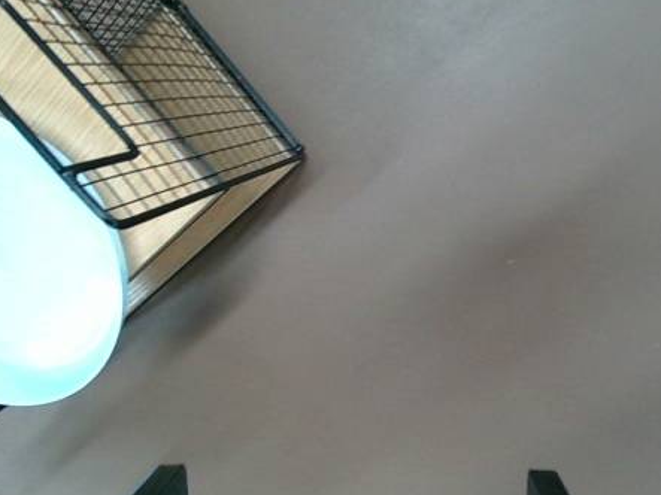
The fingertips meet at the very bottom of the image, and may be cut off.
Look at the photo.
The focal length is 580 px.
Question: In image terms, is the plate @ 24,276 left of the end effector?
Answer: yes

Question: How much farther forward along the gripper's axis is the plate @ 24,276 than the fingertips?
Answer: Around 200 millimeters to go.

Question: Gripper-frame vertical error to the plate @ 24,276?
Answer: Just 34 millimeters up.

